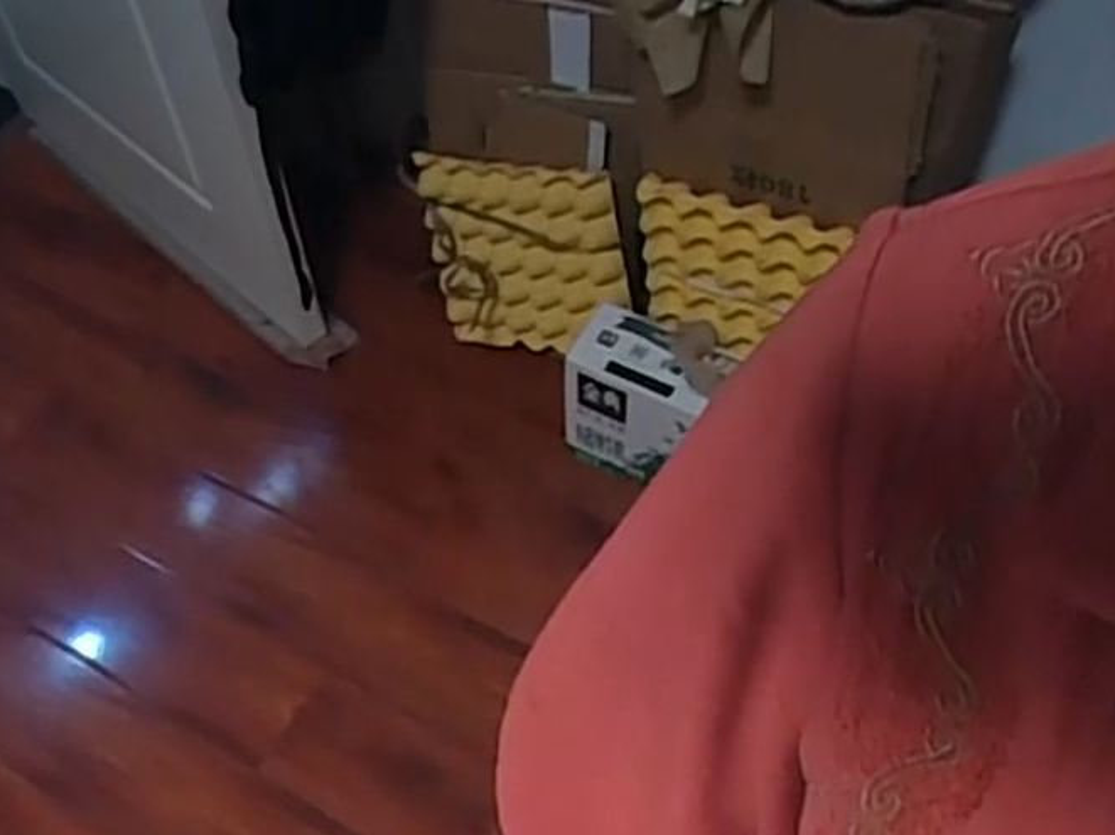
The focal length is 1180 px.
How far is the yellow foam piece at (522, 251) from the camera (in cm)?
163.7
